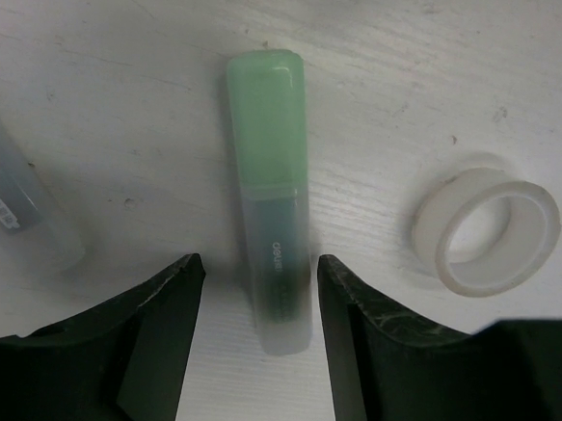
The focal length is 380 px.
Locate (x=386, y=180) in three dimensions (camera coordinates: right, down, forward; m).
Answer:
(0.041, -0.012, 0.150)

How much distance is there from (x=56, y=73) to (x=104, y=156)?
0.029 meters

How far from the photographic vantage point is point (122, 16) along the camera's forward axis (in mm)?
116

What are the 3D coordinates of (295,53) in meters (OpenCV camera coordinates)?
(0.004, -0.048, 0.116)

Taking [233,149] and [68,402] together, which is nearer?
[68,402]

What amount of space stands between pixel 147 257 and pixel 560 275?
18.9 cm

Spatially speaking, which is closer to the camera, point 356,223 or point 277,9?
point 277,9

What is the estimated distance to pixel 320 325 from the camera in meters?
0.171

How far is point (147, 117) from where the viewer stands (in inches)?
5.01

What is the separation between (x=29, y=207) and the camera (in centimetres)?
12.1

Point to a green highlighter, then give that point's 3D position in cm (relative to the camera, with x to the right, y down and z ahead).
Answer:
(272, 197), at (-0.3, -0.5, 12.8)

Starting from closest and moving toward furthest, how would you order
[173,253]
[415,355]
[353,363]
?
[415,355] < [353,363] < [173,253]

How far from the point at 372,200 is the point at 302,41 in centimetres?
6.5

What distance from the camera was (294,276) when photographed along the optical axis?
14.3 cm

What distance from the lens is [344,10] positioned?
0.411ft

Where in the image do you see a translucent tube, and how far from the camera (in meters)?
(13, 192), 0.118 meters

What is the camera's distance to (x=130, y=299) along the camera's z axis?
0.093 metres

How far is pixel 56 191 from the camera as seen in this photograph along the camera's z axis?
0.429 ft
